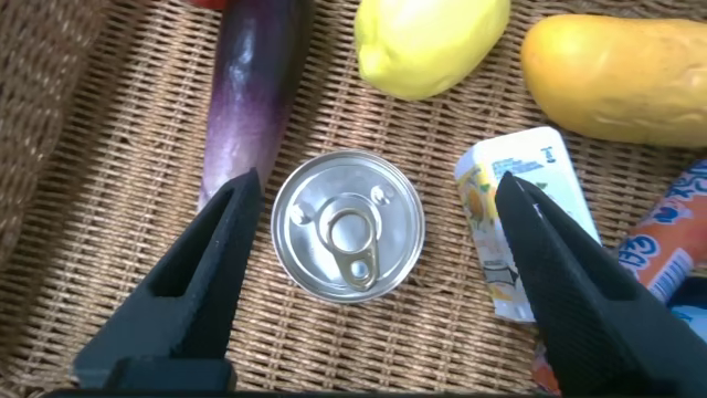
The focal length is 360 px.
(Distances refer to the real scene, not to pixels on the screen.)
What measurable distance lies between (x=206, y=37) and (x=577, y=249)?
21.7 centimetres

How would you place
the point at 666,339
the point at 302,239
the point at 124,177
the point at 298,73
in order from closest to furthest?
the point at 666,339 → the point at 302,239 → the point at 298,73 → the point at 124,177

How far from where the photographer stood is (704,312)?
15.7cm

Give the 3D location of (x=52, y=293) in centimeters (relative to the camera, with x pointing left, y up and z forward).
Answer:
(15.6, -4.7, 18.5)

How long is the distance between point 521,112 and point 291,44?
13.4 cm

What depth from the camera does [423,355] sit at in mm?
188

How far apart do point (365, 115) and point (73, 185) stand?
165 millimetres

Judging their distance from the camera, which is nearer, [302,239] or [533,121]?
[302,239]

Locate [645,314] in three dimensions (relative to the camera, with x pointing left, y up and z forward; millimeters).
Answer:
(-63, -24, 75)

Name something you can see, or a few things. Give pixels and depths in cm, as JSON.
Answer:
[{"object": "yellow fruit", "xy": [624, 77], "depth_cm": 16.0}, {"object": "juice pouch", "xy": [561, 179], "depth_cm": 15.2}, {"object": "small tin can", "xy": [348, 227], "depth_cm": 15.1}]

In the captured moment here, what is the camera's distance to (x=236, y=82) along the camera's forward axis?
0.16 meters

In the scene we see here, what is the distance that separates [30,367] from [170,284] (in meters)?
0.16

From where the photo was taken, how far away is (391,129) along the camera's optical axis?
0.660 feet

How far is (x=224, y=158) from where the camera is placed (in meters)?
0.16

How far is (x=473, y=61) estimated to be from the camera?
0.578 ft

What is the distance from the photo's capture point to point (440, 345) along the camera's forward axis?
189 mm

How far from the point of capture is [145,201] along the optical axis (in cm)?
19.6
